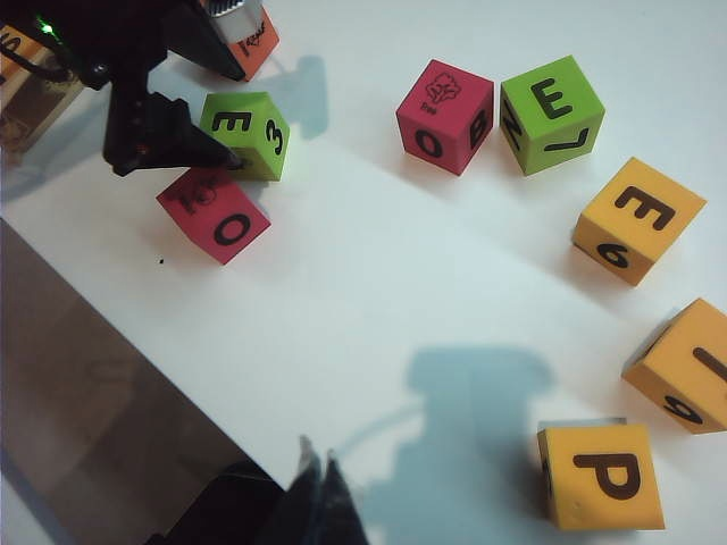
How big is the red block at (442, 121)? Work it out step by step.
True size ≈ 6.7 cm
Edges: (426, 159), (465, 72)
Apparent size = sqrt((465 - 426)^2 + (159 - 72)^2) = 95 px
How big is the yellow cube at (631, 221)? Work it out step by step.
True size ≈ 6.5 cm
Edges: (599, 261), (668, 177)
Apparent size = sqrt((668 - 599)^2 + (261 - 177)^2) = 109 px
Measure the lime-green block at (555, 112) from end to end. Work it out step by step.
True size ≈ 6.6 cm
Edges: (505, 133), (596, 96)
Apparent size = sqrt((596 - 505)^2 + (133 - 96)^2) = 98 px
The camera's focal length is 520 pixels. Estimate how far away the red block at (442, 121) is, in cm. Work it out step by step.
Depth = focal length * true size / apparent size = 520 * 6.7 / 95 = 36.7 cm
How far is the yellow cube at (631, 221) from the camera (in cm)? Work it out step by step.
Depth = focal length * true size / apparent size = 520 * 6.5 / 109 = 31.0 cm
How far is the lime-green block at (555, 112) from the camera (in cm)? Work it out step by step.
Depth = focal length * true size / apparent size = 520 * 6.6 / 98 = 35.0 cm
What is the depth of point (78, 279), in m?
0.436
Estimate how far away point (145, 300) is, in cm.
41.5
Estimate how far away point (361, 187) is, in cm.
41.0
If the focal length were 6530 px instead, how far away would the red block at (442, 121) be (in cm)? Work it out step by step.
Depth = focal length * true size / apparent size = 6530 * 6.7 / 95 = 460.5 cm
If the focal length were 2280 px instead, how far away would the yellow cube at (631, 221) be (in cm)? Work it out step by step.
Depth = focal length * true size / apparent size = 2280 * 6.5 / 109 = 136.0 cm
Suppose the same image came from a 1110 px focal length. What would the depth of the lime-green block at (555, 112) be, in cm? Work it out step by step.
Depth = focal length * true size / apparent size = 1110 * 6.6 / 98 = 74.8 cm
